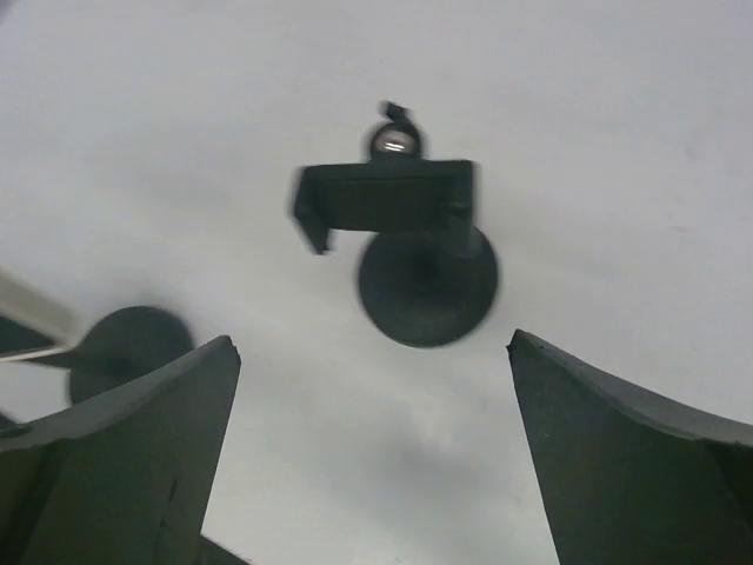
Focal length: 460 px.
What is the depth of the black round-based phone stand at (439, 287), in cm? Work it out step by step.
True span: about 10.4 cm
Endpoints: (360, 292), (498, 285)
Span in the image = sqrt((498 - 360)^2 + (292 - 285)^2) = 138 px
Depth = focal length * true span / span in the image = 460 * 10.4 / 138 = 34.7 cm
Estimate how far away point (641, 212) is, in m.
0.349
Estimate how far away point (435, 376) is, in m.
0.339
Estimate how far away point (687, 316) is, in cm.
32.0
